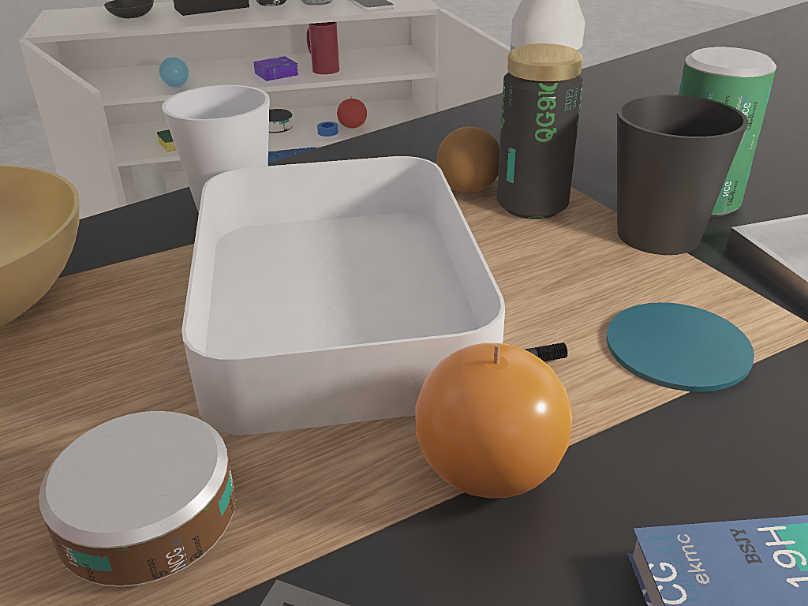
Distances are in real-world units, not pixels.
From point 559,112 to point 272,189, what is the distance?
23.1cm

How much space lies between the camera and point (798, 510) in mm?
372

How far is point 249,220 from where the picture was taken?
2.027 feet

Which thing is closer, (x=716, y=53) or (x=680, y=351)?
(x=680, y=351)

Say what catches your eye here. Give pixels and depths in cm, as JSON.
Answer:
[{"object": "ball", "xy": [469, 159], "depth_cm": 63.4}, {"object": "bin", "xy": [330, 290], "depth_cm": 53.8}]

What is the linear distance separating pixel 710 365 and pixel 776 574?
6.32 inches

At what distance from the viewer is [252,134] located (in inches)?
23.54

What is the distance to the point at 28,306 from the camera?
0.498 meters

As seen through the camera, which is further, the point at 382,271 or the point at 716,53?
the point at 716,53

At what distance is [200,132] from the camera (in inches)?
22.84

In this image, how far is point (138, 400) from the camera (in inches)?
17.62

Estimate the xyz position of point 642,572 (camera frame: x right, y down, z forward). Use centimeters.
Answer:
(10.6, 12.0, 33.9)

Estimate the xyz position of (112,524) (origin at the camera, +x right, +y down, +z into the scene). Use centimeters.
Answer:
(-12.5, 9.5, 32.7)

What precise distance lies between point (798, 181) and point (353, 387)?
1.611 ft

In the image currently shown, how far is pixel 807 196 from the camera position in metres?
0.657

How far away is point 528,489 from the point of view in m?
0.361

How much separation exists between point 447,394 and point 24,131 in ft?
10.973

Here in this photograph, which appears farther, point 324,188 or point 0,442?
point 324,188
